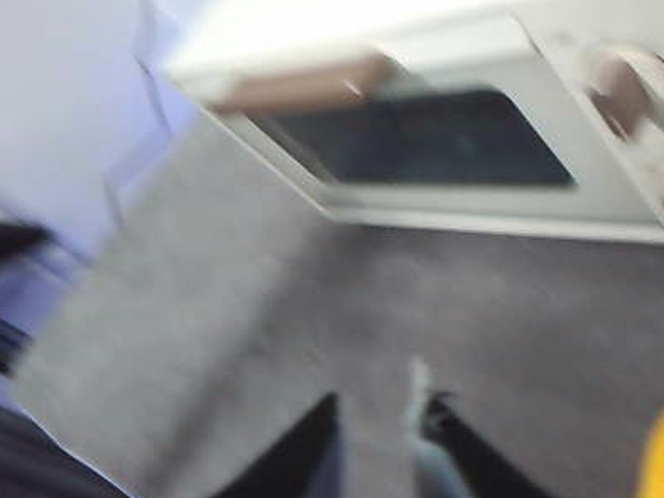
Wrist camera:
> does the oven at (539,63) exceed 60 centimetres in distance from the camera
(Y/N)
N
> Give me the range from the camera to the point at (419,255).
Approximately 55.5 centimetres
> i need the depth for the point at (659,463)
Approximately 32.6 centimetres
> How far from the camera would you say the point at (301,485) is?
Approximately 9.4 centimetres
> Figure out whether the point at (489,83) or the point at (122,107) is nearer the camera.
The point at (489,83)
